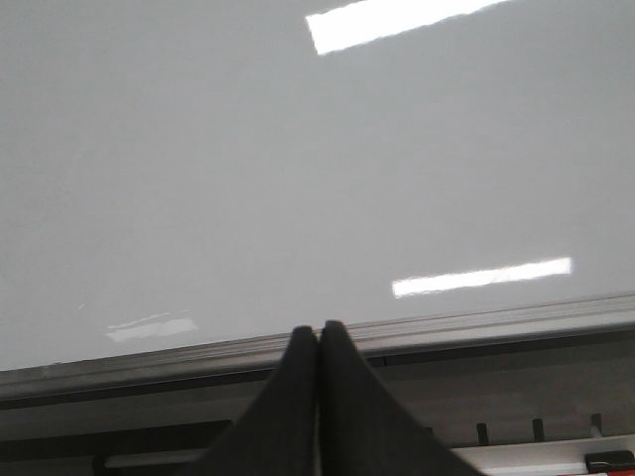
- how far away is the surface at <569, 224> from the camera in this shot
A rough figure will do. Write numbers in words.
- Twelve inches.
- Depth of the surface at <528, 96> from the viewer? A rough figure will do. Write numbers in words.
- Twelve inches.
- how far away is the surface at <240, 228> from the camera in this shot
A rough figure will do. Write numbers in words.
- Fourteen inches.
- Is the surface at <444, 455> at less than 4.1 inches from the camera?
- Yes.
